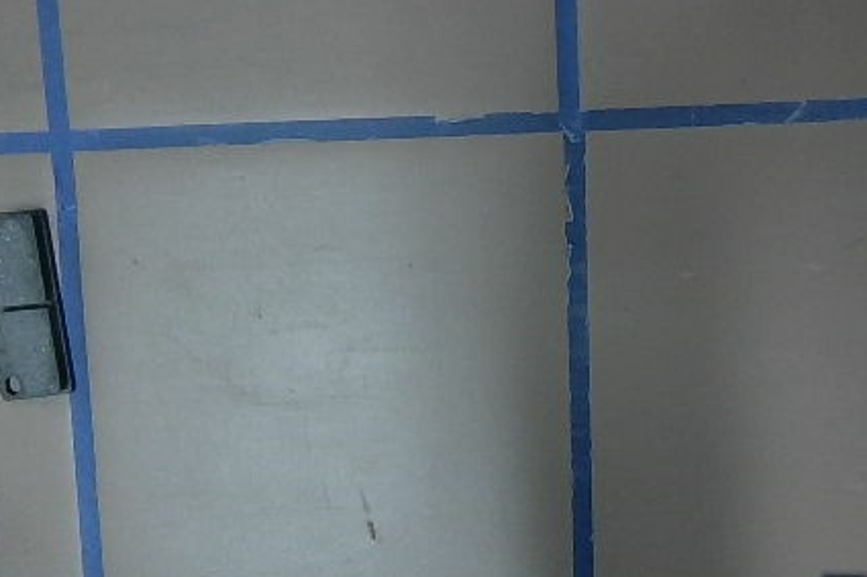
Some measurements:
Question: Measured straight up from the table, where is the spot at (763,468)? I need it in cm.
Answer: 0.0 centimeters

